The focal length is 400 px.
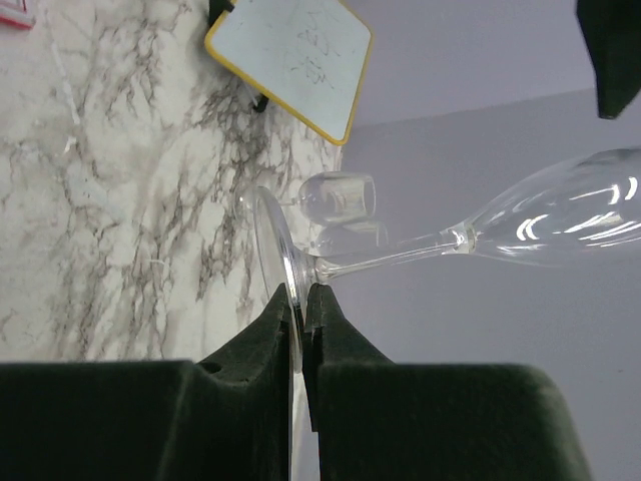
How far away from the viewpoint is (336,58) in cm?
58.4

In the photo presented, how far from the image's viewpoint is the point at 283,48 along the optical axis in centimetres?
52.1

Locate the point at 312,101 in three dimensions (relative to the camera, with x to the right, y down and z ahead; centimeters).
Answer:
(-1.2, -18.5, 51.7)

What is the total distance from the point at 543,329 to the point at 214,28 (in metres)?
0.652

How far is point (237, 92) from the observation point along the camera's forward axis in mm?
544

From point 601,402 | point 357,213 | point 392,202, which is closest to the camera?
point 357,213

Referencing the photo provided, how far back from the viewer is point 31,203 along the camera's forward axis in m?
0.289

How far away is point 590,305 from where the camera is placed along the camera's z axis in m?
0.631

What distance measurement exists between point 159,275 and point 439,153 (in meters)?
0.678

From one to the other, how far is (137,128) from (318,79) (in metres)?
0.265

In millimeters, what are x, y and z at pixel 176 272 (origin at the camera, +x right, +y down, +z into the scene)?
(-157, 32, 424)

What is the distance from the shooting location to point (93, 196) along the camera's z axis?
335mm

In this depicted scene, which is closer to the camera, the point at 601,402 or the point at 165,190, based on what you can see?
the point at 165,190

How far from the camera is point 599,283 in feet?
2.101

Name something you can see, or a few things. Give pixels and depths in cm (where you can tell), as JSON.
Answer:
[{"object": "wine glass", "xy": [561, 215]}, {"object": "whiteboard", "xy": [295, 55], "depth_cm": 53.2}]

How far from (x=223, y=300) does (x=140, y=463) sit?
0.486 meters

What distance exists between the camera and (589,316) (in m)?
0.624

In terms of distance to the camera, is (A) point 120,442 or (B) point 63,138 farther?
(B) point 63,138
